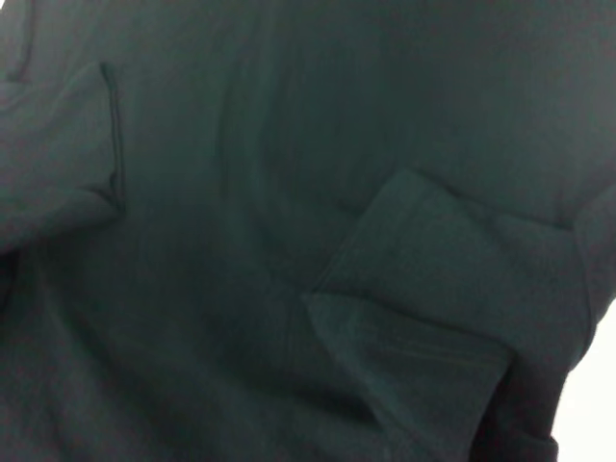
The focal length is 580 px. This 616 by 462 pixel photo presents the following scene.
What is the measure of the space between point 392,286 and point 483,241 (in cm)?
4.5

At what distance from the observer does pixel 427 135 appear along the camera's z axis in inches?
11.24

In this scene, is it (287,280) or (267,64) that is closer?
(287,280)

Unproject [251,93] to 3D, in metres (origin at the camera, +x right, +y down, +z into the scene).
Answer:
(-0.036, -0.080, 0.336)

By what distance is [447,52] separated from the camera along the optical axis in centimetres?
29.8

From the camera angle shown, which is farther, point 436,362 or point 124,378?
point 124,378

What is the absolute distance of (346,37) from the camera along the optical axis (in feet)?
1.068

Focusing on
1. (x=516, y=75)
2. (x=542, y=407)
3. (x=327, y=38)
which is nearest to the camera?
(x=542, y=407)

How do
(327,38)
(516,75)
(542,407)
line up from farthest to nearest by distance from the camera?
(327,38) → (516,75) → (542,407)

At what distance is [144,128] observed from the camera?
0.357 m

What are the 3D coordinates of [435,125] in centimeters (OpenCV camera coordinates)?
(5.9, -5.2, 28.6)

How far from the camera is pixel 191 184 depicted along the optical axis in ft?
1.080

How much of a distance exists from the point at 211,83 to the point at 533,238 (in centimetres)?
20.6

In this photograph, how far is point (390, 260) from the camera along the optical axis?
0.884ft

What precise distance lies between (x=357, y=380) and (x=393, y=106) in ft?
0.452

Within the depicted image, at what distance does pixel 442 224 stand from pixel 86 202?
0.204 m

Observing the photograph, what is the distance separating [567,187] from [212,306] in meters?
0.177

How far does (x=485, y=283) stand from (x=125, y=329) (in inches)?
7.35

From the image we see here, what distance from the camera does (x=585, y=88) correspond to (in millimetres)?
265

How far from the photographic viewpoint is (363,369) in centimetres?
25.2

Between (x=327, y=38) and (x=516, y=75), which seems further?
(x=327, y=38)

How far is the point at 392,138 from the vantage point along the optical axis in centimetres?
29.2

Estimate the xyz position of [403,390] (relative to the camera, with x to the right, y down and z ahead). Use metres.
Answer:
(0.037, 0.065, 0.243)
